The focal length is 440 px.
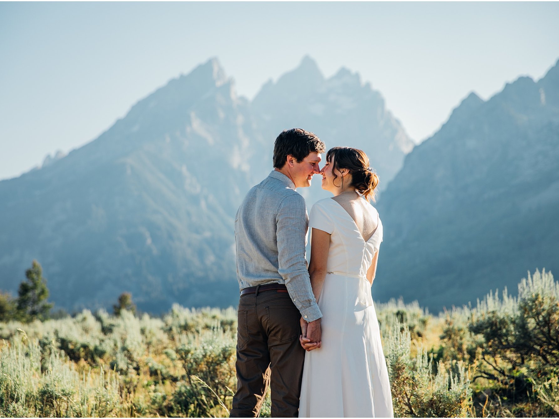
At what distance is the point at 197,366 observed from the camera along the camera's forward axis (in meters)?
5.54

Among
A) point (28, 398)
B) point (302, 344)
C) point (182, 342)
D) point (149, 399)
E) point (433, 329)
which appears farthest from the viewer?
point (433, 329)

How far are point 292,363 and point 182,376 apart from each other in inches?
154

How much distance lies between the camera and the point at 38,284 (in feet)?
89.8

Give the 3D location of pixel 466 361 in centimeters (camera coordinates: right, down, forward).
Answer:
(267, 216, 626)

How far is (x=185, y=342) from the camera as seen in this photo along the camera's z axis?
6858 mm

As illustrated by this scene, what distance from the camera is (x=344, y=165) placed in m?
3.42

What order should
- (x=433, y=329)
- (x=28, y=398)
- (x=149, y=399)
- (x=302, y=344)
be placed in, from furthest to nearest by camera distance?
(x=433, y=329) > (x=149, y=399) > (x=28, y=398) > (x=302, y=344)

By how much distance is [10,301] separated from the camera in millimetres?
28121

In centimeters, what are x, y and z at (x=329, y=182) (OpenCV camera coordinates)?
(41, -22, 357)

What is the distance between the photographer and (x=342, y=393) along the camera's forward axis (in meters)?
3.20

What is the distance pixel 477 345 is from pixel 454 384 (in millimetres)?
2385

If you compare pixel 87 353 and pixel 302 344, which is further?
pixel 87 353

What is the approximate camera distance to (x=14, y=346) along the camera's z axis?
5.82 meters

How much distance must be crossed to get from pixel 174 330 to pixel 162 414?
519cm

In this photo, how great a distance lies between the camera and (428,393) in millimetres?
4464

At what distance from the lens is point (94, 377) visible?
21.4ft

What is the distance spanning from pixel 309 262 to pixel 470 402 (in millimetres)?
2667

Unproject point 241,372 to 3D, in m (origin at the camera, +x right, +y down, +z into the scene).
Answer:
(-0.29, 1.24, 3.31)

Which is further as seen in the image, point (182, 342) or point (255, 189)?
point (182, 342)

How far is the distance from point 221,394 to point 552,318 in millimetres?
4339

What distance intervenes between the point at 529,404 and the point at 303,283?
3.51 meters

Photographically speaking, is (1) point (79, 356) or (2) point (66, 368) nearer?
(2) point (66, 368)
